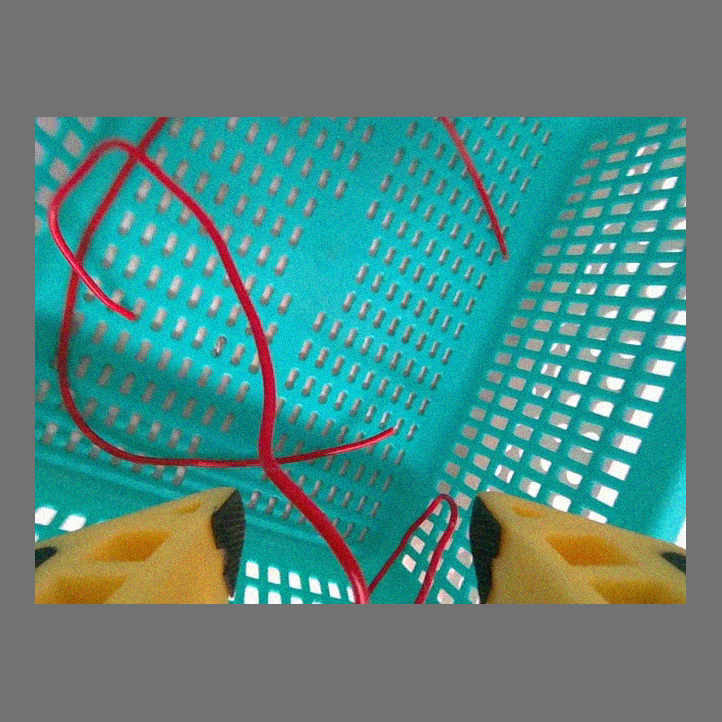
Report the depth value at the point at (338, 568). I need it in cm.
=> 20.2
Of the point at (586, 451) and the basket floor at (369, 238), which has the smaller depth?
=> point at (586, 451)
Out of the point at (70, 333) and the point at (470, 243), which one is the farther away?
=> point at (470, 243)
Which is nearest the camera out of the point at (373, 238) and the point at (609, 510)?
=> point at (609, 510)
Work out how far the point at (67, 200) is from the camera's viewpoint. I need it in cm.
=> 14.9
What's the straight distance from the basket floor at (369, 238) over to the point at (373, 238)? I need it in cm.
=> 0.2
